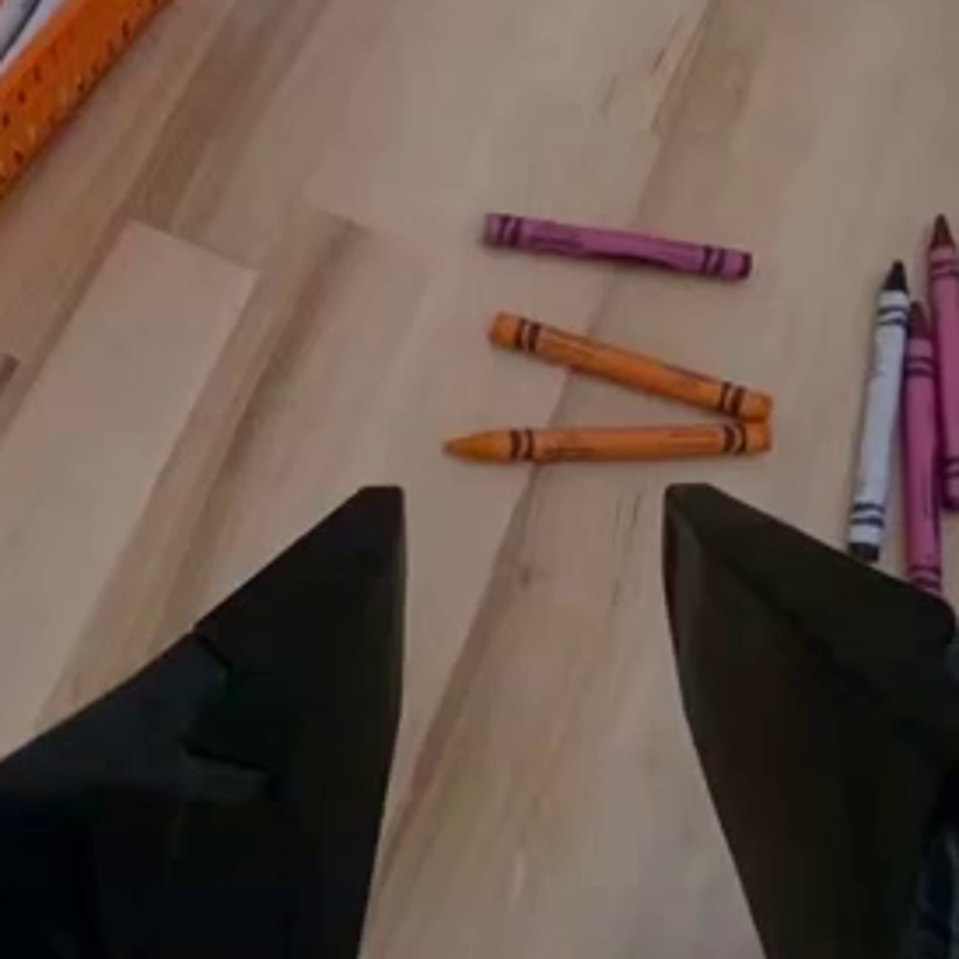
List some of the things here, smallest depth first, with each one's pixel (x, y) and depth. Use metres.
1. orange crayon: [691, 439], 0.318 m
2. white crayon: [876, 456], 0.321 m
3. orange crayon: [628, 369], 0.322 m
4. purple crayon: [516, 232], 0.332 m

